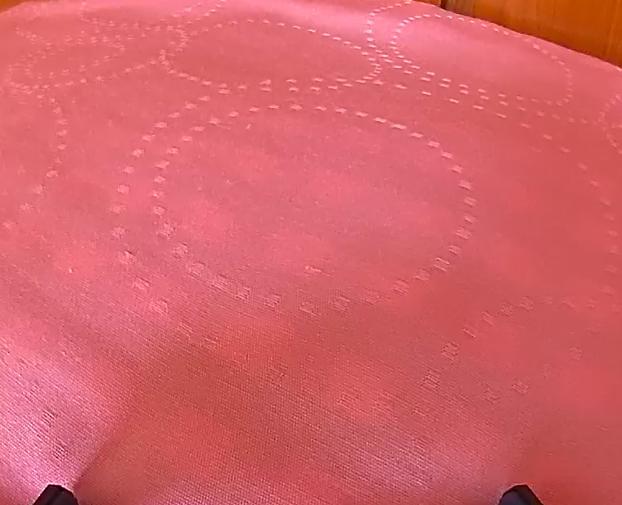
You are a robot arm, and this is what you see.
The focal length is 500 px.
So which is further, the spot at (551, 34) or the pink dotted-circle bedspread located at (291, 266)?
The spot at (551, 34).
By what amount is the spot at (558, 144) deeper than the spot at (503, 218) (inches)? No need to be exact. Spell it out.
One inch.
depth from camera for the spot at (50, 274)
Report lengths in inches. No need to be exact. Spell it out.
Six inches.
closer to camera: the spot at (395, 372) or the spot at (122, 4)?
The spot at (395, 372).
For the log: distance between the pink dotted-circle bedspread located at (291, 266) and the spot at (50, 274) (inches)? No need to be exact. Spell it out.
Three inches.
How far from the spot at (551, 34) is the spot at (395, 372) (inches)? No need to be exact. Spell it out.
Eleven inches.
